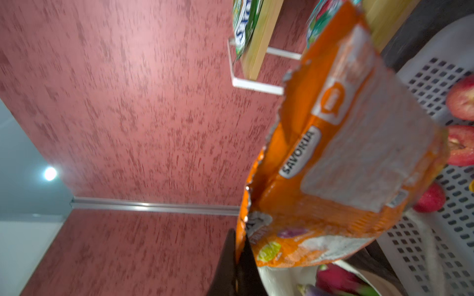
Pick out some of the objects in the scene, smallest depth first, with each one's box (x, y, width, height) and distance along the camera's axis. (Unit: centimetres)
1. green snack bag: [233, 0, 30, 59], 26.1 cm
2. green snack bag: [307, 0, 55, 48], 30.6 cm
3. red radish: [316, 264, 45, 29], 35.2 cm

